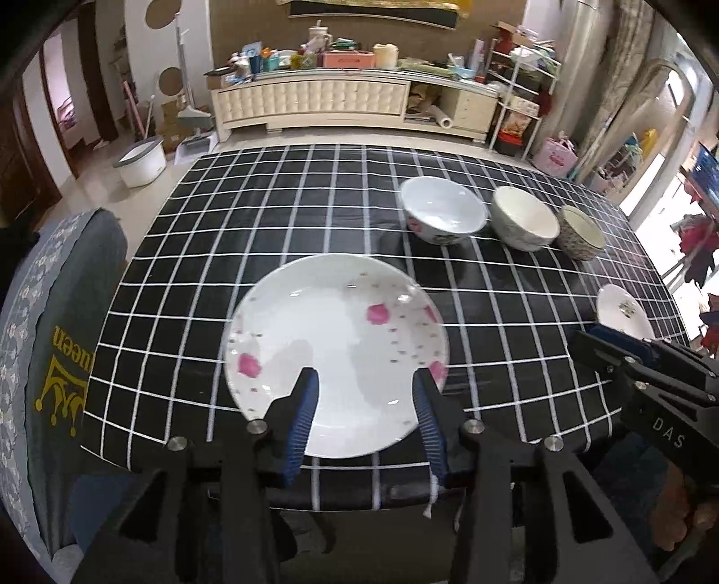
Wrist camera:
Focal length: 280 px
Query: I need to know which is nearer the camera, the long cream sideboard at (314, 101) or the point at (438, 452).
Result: The point at (438, 452)
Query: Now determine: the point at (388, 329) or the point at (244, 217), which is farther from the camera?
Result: The point at (244, 217)
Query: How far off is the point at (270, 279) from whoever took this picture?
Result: 24 cm
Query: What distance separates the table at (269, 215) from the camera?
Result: 35 cm
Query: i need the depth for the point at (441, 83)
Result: 116 cm
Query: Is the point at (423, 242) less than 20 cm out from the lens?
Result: No
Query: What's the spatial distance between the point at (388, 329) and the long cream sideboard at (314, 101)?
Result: 154 cm
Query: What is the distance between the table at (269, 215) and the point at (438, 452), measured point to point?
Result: 36 cm
